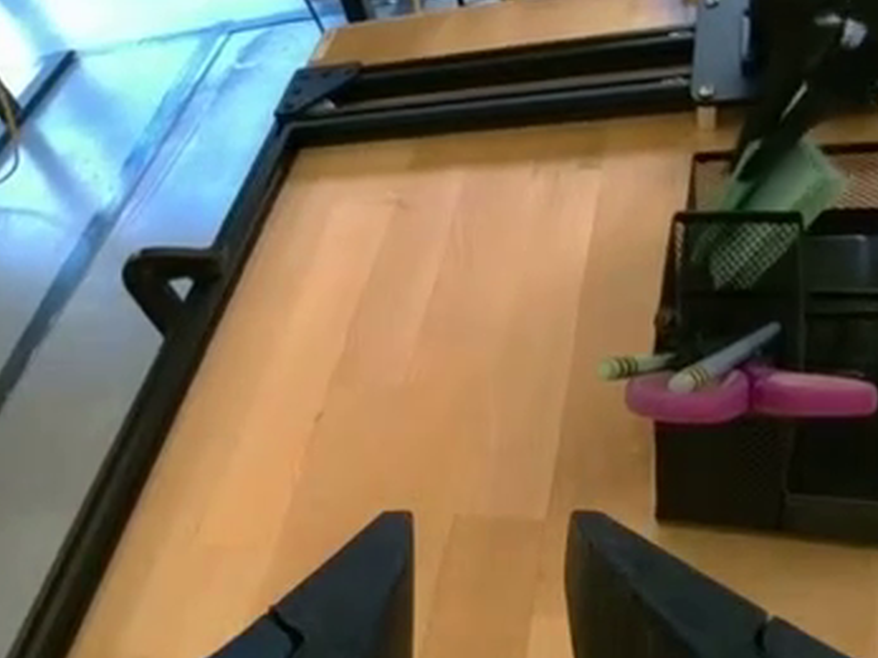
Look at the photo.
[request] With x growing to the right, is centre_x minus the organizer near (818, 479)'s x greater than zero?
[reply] No
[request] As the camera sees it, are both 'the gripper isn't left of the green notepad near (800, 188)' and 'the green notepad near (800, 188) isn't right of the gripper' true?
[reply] No
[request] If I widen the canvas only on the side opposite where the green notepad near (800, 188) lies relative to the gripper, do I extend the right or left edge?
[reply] Left
